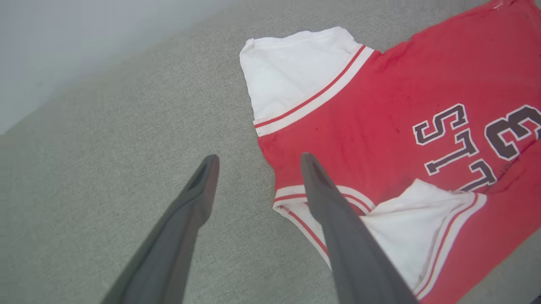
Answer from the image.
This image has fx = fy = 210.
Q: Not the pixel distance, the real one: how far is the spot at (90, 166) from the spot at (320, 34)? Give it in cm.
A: 32.9 cm
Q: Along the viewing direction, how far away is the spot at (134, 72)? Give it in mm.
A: 289 mm
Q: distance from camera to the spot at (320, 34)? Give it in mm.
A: 264 mm
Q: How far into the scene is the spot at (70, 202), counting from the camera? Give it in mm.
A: 229 mm
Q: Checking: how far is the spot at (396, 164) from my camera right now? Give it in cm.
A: 21.3 cm
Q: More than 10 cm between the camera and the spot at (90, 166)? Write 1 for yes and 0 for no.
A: 1
